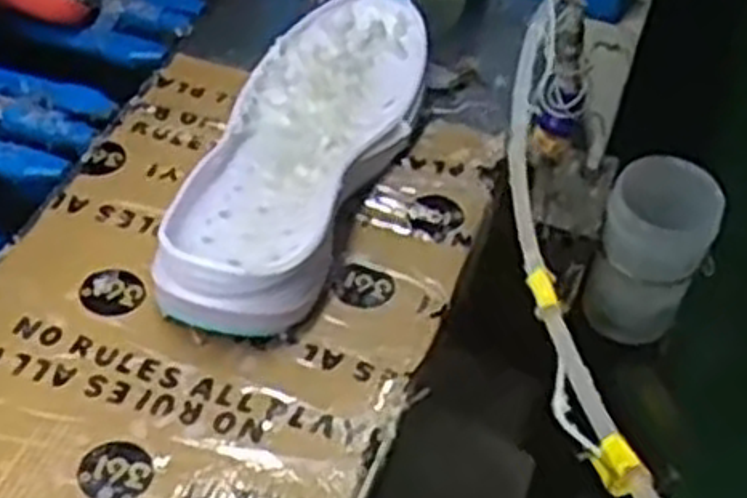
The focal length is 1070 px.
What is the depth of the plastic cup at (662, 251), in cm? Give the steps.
Endpoints: (688, 160), (612, 340)
True size ≈ 14.0 cm
Size in pixels = √((688 − 612)² + (340 − 160)²) = 195 px
Distance from the camera = focal length × true size ÷ size in pixels = 1070 × 14.0 ÷ 195 = 76.8 cm
